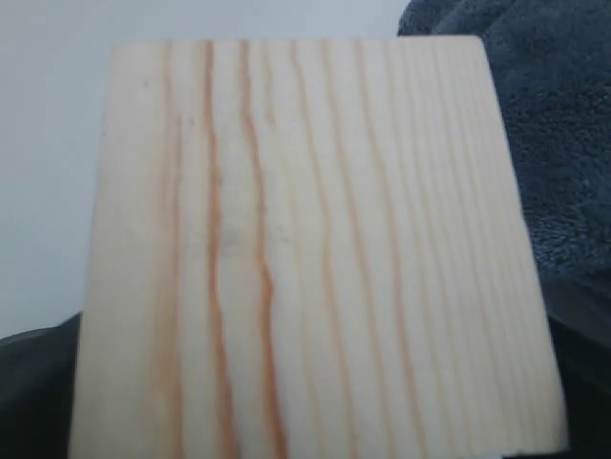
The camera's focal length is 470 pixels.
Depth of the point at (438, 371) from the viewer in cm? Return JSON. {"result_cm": 6.6}
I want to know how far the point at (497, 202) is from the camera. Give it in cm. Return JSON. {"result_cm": 7.5}
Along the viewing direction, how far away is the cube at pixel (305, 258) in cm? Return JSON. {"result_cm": 7.0}
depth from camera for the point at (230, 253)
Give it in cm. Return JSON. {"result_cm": 7.0}
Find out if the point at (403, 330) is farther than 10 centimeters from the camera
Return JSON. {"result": false}
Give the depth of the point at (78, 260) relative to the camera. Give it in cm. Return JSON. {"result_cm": 26.3}
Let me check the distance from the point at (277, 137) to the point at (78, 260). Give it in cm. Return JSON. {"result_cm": 22.7}
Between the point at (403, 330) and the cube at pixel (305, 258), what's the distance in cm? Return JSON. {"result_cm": 1.7}
